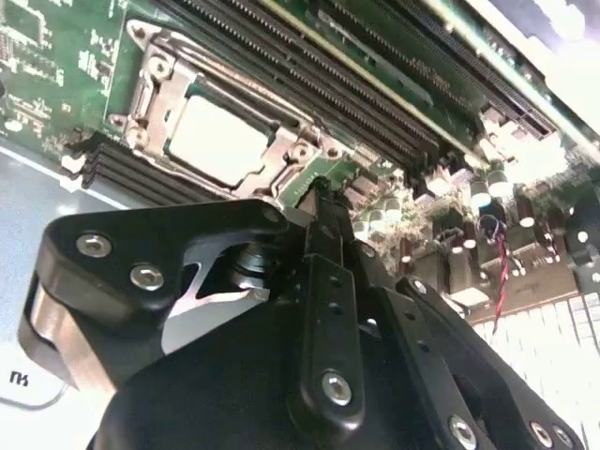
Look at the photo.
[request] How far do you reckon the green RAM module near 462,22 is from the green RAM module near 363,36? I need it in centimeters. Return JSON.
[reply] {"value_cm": 7.9}
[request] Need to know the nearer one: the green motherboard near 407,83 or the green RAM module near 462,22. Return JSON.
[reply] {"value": "green RAM module"}
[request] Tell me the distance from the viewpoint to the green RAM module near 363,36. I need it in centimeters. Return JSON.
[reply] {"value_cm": 12.9}
